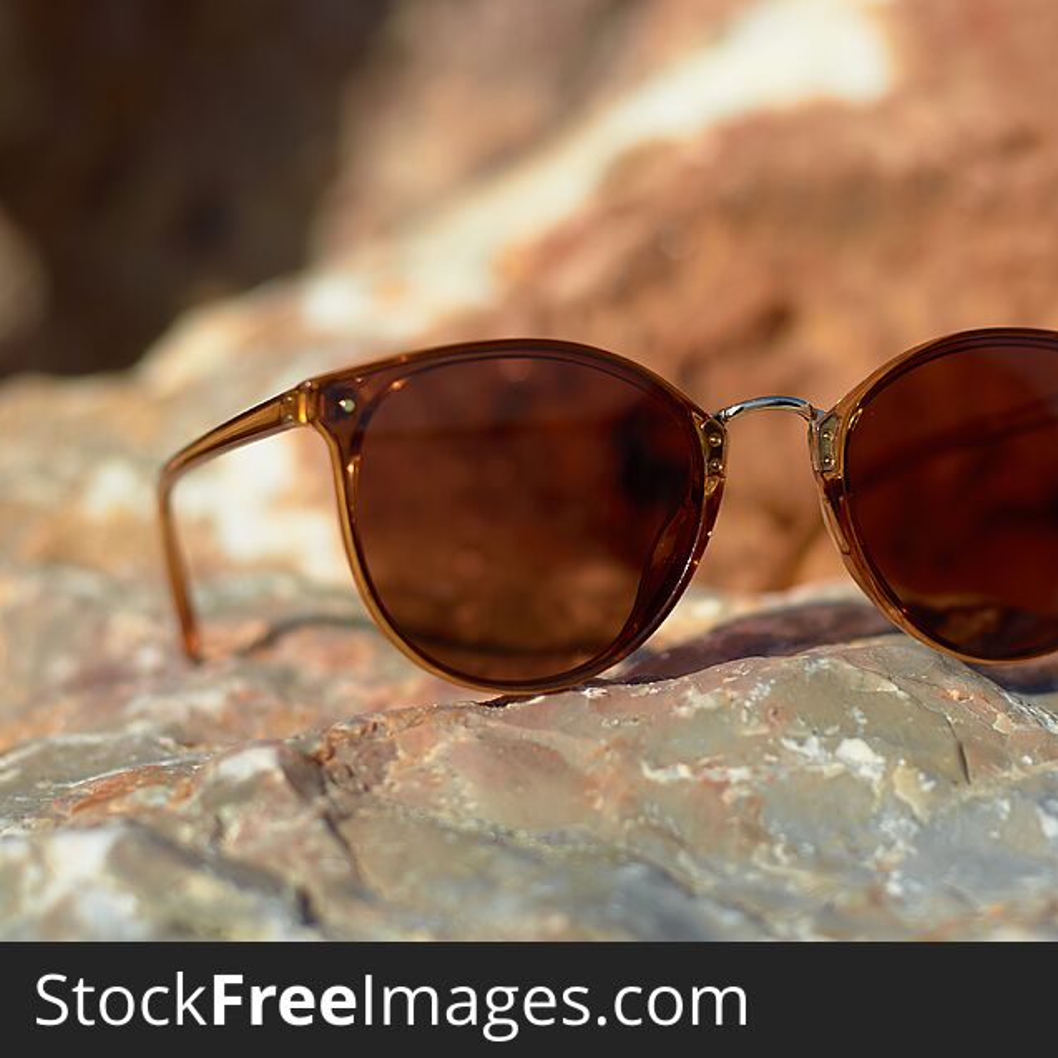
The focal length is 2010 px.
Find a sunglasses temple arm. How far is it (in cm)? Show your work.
Location: (201, 455)
Edge pixels: (185, 651), (288, 392)
Apparent size = √((288 - 185)² + (651 - 392)²) = 279 px
Physical size ≈ 4.6 cm
Distance = focal length × physical size / apparent size = 2010 × 4.6 / 279 = 33.1 cm
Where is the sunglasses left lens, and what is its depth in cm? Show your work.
Location: (524, 510)
Edge pixels: (354, 530), (703, 487)
Apparent size = √((703 - 354)² + (530 - 487)²) = 352 px
Physical size ≈ 5.9 cm
Distance = focal length × physical size / apparent size = 2010 × 5.9 / 352 = 33.7 cm
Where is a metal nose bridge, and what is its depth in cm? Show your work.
Location: (768, 406)
Edge pixels: (716, 414), (816, 407)
Apparent size = √((816 - 716)² + (414 - 407)²) = 100 px
Physical size ≈ 1.6 cm
Distance = focal length × physical size / apparent size = 2010 × 1.6 / 100 = 32.2 cm
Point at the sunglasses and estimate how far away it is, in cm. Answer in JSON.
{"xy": [631, 495], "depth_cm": 33.5}
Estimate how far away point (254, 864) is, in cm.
26.0
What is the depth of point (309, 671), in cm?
36.6
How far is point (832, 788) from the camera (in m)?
0.28
